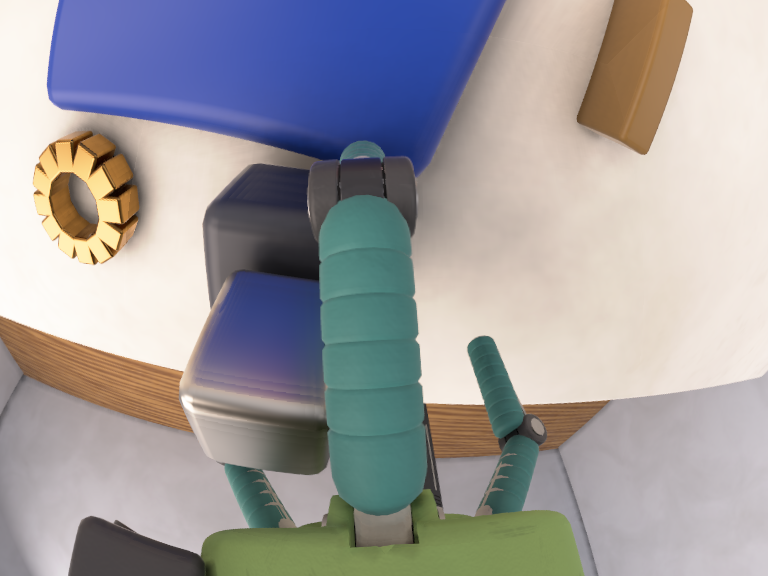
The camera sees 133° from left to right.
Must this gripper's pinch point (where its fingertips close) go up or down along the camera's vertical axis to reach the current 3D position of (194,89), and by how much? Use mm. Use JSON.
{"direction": "up", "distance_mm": 73}

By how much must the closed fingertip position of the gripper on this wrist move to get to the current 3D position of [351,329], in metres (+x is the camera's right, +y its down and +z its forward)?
(0.001, -0.001, -0.092)

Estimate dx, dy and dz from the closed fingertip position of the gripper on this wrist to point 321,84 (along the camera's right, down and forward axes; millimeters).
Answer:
(-15, -71, -43)

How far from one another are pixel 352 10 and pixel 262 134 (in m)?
0.051

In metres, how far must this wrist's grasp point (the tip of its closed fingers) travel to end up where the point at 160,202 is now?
0.119

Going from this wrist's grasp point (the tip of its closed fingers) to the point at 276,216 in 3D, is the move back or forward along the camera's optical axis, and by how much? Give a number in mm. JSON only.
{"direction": "back", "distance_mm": 45}

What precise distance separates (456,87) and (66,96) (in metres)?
0.155

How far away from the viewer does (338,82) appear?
90 mm

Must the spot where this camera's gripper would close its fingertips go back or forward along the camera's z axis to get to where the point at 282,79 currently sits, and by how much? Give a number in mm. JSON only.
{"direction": "back", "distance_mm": 45}

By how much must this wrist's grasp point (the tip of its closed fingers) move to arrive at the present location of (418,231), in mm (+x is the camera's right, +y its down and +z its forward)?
(22, -34, 27)

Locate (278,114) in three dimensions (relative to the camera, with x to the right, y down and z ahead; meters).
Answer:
(-0.035, -0.057, 0.094)

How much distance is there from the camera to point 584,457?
200.3cm

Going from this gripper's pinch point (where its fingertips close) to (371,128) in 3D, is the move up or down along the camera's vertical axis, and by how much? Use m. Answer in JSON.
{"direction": "up", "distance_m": 0.059}

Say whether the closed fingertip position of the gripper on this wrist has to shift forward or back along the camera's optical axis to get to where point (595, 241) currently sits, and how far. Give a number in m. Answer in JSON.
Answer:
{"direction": "forward", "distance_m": 0.035}

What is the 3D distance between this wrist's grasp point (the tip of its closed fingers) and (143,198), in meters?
0.129

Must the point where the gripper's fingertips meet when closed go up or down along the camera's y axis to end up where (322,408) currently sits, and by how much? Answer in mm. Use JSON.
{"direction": "down", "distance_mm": 16}

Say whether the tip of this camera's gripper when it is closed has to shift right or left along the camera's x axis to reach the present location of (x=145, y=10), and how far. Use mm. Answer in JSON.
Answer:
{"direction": "left", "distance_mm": 76}

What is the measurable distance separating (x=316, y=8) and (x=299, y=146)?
0.048m

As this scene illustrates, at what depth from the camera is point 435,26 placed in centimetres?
8.0

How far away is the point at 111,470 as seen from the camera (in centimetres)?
136.0
